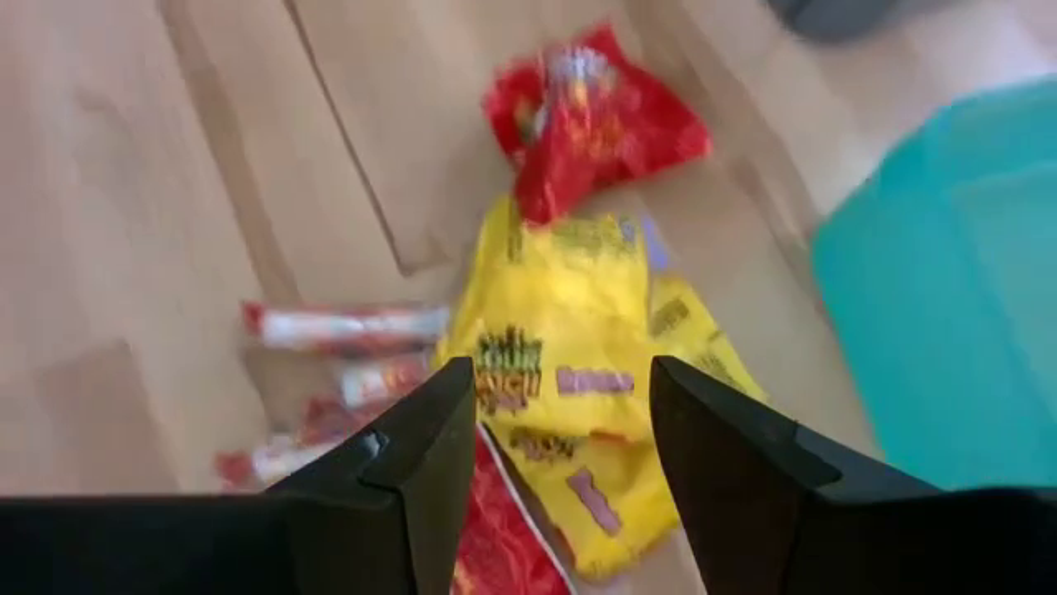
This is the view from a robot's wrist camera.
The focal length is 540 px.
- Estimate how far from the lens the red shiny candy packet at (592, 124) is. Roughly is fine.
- Depth: 7 in.
